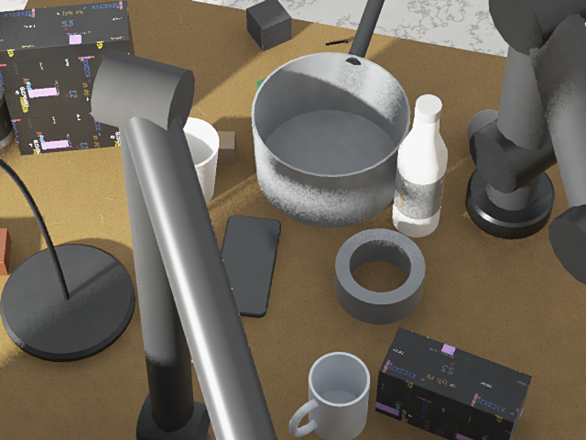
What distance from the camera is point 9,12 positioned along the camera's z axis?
1746 mm

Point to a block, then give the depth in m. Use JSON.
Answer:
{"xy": [268, 24], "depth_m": 1.951}

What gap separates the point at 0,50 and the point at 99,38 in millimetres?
120

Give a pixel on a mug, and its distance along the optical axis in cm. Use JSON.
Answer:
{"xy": [339, 388], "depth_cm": 167.3}

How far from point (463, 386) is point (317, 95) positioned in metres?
0.501

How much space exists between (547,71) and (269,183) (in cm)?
44.0

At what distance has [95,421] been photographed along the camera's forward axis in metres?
1.661

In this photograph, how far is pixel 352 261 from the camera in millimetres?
1753

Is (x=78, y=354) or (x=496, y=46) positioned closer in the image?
(x=78, y=354)

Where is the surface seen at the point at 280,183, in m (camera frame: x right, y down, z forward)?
(-0.015, -0.045, 1.771)

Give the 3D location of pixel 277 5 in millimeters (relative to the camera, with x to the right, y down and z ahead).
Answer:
(-21, -298, 1970)

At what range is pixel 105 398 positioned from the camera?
5.505 ft

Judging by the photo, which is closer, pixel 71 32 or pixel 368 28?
pixel 71 32

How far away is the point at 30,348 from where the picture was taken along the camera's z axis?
1698 millimetres

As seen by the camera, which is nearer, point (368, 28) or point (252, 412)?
point (252, 412)

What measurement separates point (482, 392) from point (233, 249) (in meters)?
0.392

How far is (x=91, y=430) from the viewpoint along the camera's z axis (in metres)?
1.654

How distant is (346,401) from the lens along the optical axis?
166.9 centimetres

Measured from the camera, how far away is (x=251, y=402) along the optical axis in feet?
3.592
